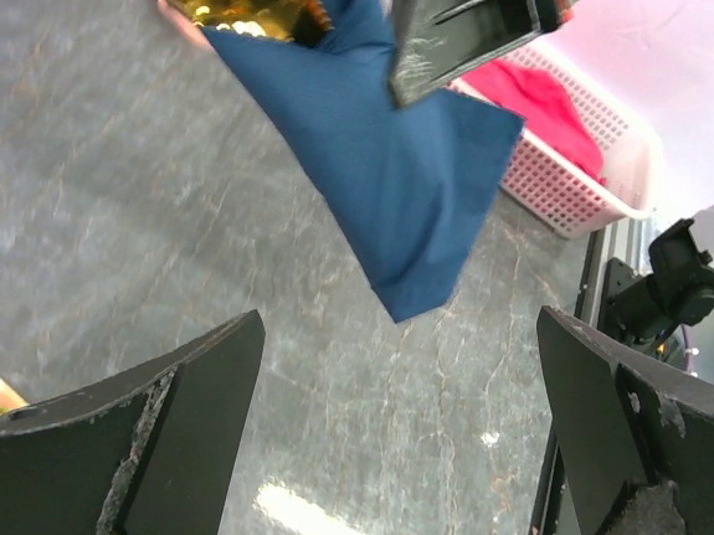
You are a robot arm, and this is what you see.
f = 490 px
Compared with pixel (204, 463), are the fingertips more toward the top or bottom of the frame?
The fingertips are nearer the top of the frame than pixel (204, 463).
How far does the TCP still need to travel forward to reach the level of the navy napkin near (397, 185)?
0.073m or so.
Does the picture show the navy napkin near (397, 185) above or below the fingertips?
The navy napkin near (397, 185) appears above the fingertips in the picture.
